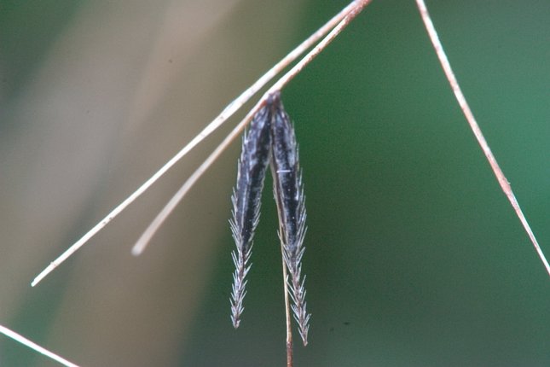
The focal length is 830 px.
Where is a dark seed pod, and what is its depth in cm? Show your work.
Location: (290, 206)
Edge pixels: (278, 95), (303, 344)
Apparent span = √((303 - 278)² + (344 - 95)²) = 250 px
True span ≈ 1.8 cm
Depth = focal length · true span / apparent span = 830 · 1.8 / 250 = 6.0 cm
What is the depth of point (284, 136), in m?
0.058
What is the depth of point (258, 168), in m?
0.058
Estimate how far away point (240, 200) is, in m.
0.059
